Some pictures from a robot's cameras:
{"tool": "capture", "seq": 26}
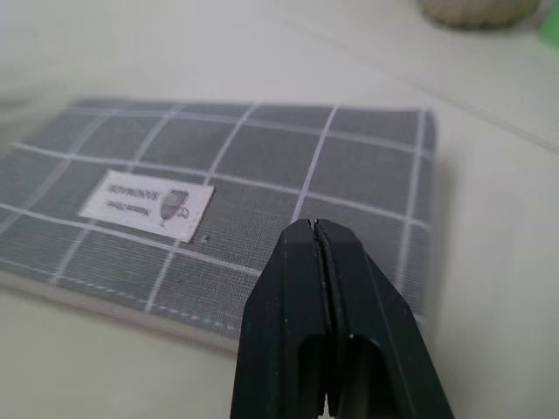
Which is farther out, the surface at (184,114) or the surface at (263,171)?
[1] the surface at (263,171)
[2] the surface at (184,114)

2

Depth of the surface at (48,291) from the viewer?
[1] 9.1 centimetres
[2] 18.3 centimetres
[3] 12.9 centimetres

3

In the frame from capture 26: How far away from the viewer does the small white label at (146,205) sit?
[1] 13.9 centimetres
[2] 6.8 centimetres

1

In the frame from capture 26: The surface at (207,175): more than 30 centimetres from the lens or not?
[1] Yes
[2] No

2

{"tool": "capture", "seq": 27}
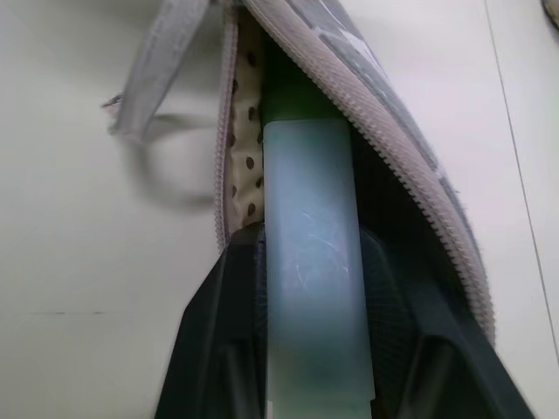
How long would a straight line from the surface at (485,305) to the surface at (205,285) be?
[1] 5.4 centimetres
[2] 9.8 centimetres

1

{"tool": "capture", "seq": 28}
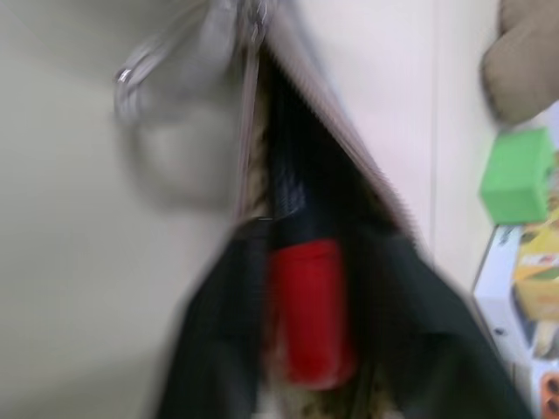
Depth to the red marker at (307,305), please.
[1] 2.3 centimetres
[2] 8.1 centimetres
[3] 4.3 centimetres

2

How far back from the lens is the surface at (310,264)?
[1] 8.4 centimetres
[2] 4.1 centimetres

1

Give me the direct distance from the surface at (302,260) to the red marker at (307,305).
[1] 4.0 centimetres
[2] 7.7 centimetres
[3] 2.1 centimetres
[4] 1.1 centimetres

4

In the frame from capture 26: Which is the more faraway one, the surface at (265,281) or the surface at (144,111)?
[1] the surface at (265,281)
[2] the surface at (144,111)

2

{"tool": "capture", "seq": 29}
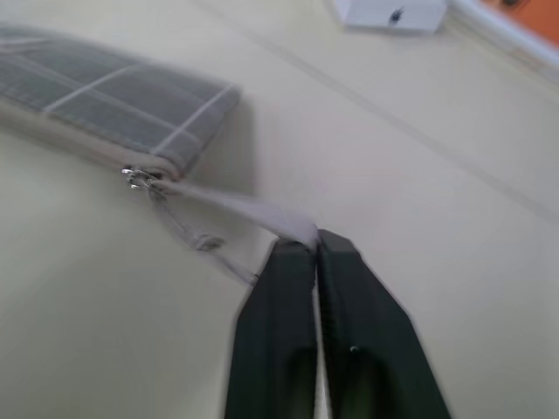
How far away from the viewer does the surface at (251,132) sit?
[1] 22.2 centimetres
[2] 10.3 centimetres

1

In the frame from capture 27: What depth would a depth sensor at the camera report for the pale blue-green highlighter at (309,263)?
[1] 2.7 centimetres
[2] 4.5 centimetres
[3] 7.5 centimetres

3

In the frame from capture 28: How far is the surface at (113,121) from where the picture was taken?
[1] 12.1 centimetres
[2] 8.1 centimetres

1

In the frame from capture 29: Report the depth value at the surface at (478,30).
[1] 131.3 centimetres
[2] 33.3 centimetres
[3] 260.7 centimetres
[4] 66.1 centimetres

2

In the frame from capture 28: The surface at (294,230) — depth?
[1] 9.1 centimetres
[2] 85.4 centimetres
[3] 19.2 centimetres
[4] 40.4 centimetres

1

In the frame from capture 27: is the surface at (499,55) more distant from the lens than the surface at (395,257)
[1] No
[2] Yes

2

